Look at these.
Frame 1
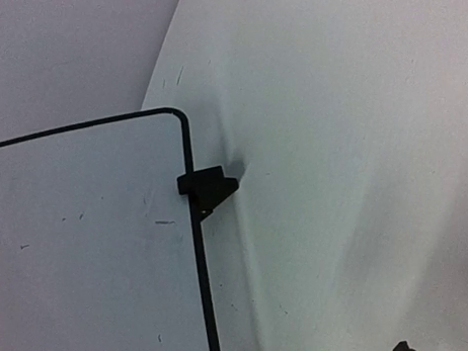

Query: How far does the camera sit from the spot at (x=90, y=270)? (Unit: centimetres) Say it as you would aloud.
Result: Twenty centimetres
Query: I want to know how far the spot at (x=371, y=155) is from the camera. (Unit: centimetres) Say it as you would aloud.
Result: Fourteen centimetres
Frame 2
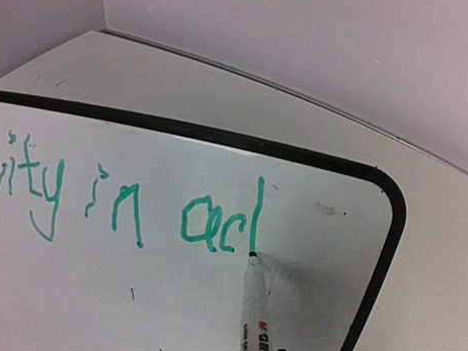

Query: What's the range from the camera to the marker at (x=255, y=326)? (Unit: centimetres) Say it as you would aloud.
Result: Ten centimetres
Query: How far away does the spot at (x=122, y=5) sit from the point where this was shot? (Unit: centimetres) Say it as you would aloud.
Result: Sixty-nine centimetres
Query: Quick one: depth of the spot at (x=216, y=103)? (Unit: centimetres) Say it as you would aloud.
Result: Fifty centimetres
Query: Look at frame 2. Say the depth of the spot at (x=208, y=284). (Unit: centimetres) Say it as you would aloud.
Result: Fourteen centimetres
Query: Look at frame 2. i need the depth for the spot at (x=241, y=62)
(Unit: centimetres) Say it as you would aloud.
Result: Sixty-one centimetres
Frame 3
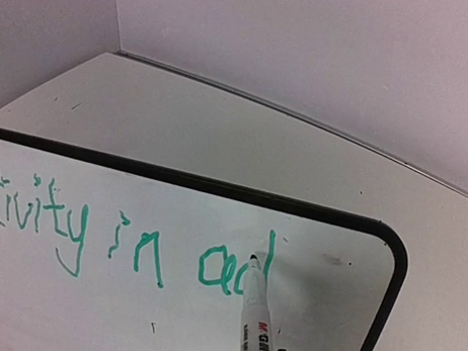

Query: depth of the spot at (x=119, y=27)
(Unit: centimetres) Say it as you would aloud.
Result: Seventy-six centimetres
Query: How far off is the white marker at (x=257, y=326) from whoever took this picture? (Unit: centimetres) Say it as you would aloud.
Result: Ten centimetres
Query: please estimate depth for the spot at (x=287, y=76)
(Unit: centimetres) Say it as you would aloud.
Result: Fifty-seven centimetres
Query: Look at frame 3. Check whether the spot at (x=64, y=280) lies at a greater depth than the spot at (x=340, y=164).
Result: No
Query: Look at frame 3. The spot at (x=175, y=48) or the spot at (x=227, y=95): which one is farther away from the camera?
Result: The spot at (x=175, y=48)
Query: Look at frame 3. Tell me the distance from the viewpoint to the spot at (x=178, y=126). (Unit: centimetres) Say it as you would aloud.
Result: Fifty-one centimetres
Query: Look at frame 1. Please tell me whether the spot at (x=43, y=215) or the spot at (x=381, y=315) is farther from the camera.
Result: The spot at (x=43, y=215)
